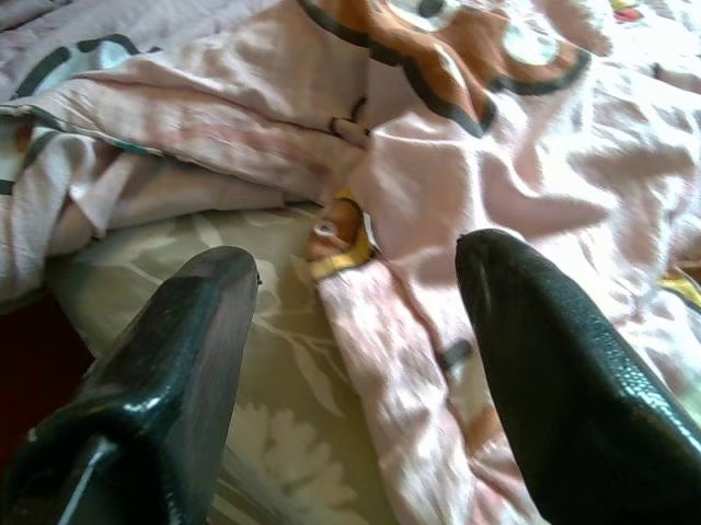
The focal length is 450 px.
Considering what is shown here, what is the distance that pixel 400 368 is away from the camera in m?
0.21

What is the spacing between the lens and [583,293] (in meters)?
0.07

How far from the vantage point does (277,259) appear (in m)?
0.29

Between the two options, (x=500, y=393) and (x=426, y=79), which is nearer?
(x=500, y=393)

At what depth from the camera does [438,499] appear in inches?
7.31

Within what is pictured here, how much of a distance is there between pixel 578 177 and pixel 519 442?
25.5 centimetres

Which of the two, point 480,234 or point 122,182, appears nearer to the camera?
point 480,234

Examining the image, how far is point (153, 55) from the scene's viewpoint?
32.9 cm

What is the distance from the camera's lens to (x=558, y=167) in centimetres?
28.2

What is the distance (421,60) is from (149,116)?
18.8cm

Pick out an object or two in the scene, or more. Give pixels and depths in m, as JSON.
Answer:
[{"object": "grey floral sheet", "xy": [275, 406], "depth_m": 0.246}]

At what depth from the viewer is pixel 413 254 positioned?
9.63 inches

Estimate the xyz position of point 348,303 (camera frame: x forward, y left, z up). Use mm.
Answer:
(231, -1, -24)

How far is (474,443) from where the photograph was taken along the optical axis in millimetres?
200

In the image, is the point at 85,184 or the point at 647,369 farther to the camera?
the point at 85,184

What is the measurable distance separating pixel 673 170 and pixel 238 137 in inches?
11.41

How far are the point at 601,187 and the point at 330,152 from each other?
7.20 inches

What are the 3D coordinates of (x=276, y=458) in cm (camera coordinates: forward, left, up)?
(23.9, 3.9, -11.1)
